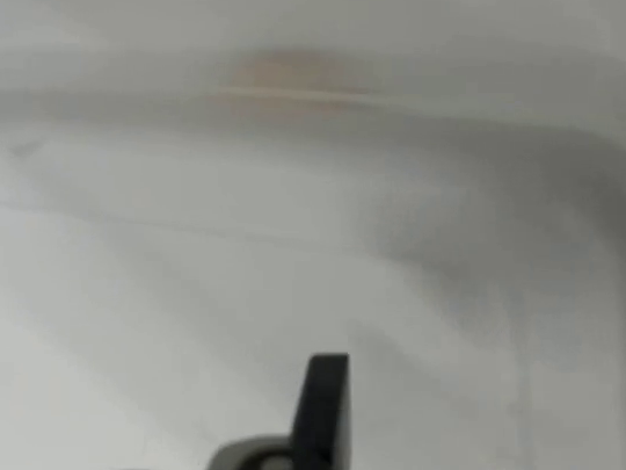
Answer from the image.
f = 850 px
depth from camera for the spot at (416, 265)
165 mm
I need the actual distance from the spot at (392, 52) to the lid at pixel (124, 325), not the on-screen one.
122 mm
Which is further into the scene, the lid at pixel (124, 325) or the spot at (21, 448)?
the spot at (21, 448)
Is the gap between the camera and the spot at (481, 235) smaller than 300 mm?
yes
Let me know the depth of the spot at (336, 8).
279 mm
